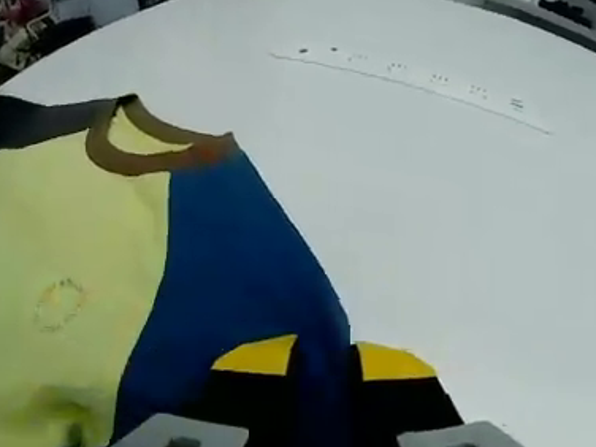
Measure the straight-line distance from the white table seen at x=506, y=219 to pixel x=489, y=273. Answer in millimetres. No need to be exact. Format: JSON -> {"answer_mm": 44}
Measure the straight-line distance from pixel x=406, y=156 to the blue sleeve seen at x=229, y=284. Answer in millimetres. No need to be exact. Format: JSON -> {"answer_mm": 140}
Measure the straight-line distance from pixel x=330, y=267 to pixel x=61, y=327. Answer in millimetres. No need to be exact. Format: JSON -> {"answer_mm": 133}
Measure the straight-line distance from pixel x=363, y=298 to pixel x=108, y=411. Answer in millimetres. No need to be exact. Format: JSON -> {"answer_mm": 118}
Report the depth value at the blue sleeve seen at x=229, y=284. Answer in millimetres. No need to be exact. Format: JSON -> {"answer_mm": 139}
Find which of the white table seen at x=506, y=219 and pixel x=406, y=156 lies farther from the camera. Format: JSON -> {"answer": "pixel x=406, y=156"}
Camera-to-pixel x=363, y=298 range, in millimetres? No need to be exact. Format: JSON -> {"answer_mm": 143}
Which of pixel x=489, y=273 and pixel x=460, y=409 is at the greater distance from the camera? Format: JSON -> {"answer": "pixel x=489, y=273"}
